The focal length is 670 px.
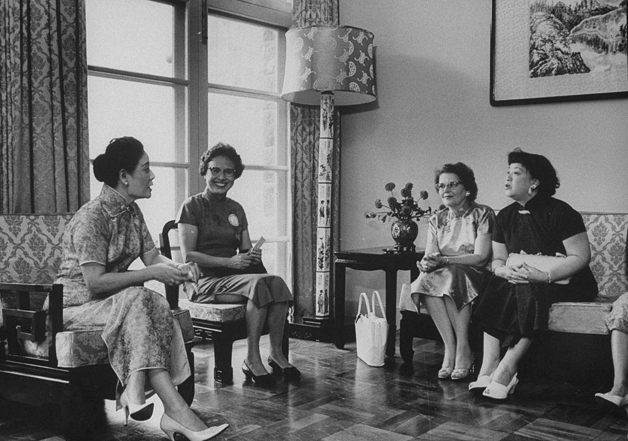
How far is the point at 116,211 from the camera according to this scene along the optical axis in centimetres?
267

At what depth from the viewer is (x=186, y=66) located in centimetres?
419

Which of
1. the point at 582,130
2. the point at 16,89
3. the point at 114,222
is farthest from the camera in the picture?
the point at 582,130

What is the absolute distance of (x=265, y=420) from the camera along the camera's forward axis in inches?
106

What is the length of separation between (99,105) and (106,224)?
4.52ft

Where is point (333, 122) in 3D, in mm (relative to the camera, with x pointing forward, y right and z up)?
(4402, 127, 649)

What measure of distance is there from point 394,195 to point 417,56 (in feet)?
3.21

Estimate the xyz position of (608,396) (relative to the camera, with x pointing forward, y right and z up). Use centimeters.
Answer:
(272, 120, -72)

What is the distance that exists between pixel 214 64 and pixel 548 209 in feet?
7.71

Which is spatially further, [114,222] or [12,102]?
[12,102]

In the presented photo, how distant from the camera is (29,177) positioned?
130 inches

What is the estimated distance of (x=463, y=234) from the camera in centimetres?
359

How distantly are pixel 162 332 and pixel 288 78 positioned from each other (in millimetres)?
2214

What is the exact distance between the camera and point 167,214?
414 centimetres

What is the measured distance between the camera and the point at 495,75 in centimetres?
420

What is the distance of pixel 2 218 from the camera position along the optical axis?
111 inches

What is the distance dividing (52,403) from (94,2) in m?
2.29

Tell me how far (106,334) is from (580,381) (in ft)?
6.87

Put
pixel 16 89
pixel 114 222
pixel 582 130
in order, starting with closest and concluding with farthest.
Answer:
pixel 114 222 < pixel 16 89 < pixel 582 130

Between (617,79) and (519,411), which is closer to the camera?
(519,411)

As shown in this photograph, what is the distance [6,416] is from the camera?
2.75m

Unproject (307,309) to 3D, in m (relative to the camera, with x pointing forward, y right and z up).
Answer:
(4.79, -0.05, -0.64)

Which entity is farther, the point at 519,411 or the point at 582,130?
the point at 582,130
